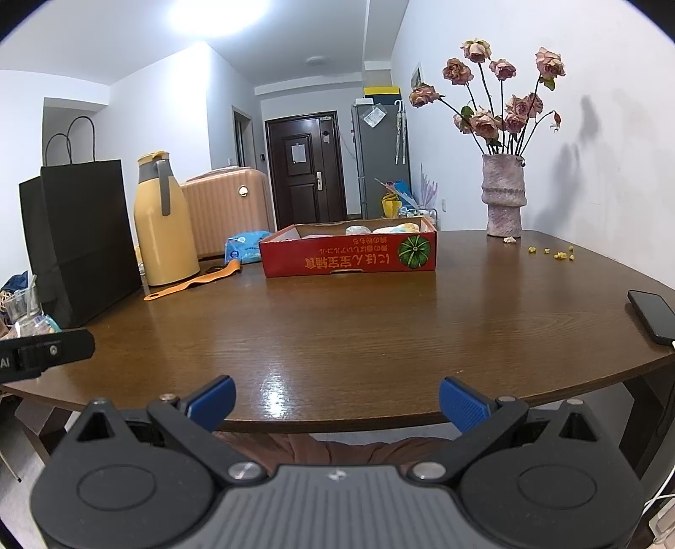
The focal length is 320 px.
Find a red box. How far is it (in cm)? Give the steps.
Location: (287, 254)
Edges: (260, 250), (436, 243)
Size in pixels = sqrt((436 - 260)^2 + (250 - 243)^2) = 176 px
True size: about 32.2 cm
Distance from the camera = focal length * true size / size in pixels = 320 * 32.2 / 176 = 58.5 cm
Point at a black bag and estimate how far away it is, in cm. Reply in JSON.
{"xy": [99, 233], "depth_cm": 51.8}
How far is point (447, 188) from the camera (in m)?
1.922
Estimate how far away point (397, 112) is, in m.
2.838
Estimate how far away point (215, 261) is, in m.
0.811
